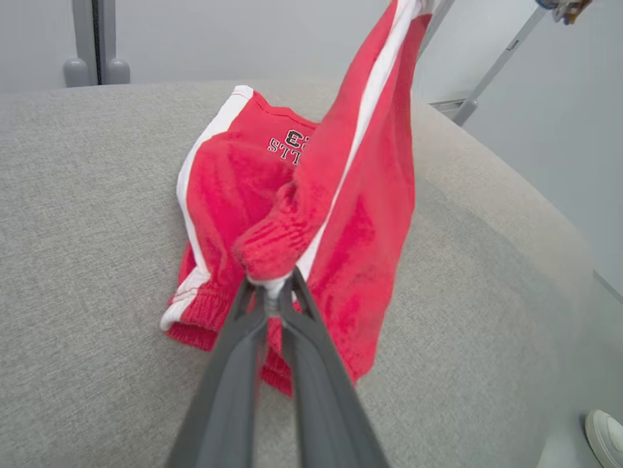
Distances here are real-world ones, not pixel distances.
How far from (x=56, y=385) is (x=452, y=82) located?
165.4 centimetres

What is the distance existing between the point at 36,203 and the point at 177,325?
0.118 metres

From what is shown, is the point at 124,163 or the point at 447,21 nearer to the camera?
the point at 124,163

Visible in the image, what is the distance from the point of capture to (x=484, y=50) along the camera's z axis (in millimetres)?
1397

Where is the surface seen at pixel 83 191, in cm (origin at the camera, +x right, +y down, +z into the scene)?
(-14.8, -2.8, 19.4)

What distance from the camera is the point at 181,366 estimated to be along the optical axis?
151 mm

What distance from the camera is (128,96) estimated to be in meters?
0.297

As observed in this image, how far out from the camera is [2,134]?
7.99 inches

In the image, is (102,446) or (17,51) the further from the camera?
(17,51)

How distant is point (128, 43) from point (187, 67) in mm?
127

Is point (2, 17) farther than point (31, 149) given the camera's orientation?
Yes

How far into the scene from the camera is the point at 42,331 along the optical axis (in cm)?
13.4

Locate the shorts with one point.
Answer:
(344, 215)

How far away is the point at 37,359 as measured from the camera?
4.96 inches

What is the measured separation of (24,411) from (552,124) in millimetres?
1292

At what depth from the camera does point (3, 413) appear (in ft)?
0.359

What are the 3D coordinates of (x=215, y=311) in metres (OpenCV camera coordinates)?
(-0.048, 0.039, 0.154)

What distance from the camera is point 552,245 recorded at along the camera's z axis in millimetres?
441
